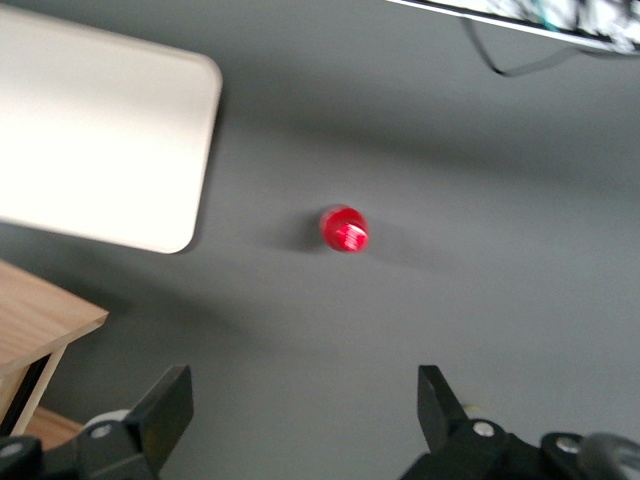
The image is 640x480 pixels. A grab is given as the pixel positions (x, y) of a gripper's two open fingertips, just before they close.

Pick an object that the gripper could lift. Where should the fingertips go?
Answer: [[321, 240], [372, 219]]

